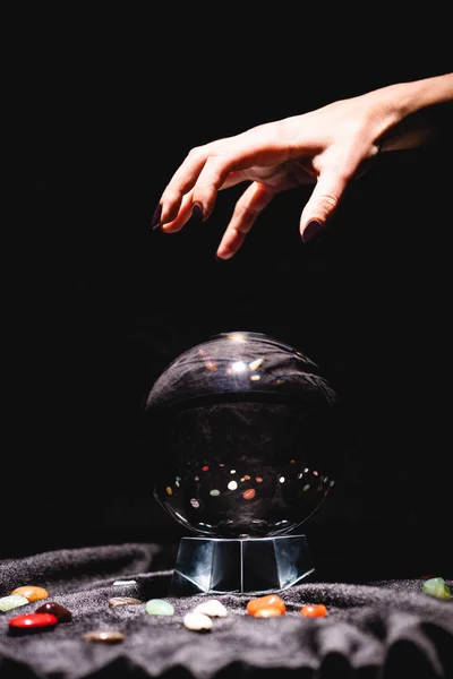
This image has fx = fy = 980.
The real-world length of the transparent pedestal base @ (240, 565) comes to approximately 0.095 m.
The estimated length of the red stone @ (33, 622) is 0.028 m.
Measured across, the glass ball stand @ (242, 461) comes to 0.129 m.
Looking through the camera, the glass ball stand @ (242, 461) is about 0.641 m away.
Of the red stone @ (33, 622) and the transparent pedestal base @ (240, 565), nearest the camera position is the red stone.
